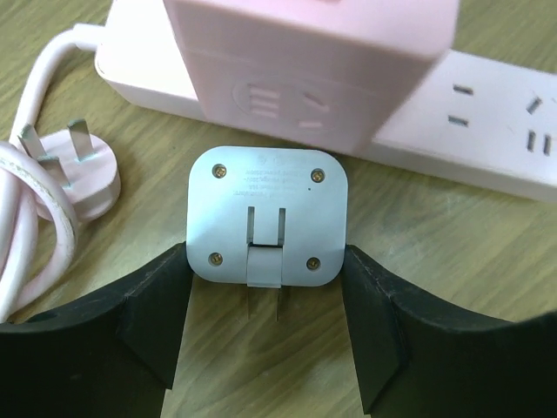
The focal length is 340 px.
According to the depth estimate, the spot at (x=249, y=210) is 14 centimetres from the camera.
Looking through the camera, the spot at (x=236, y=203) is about 14 centimetres away.
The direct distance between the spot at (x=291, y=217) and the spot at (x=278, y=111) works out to 5 centimetres.
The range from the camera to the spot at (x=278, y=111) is 10 centimetres.
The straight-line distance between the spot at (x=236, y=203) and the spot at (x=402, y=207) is 8 centimetres.
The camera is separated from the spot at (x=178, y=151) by 15 centimetres.
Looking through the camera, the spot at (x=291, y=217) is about 14 centimetres away.
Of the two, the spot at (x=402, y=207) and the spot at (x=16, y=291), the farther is the spot at (x=402, y=207).
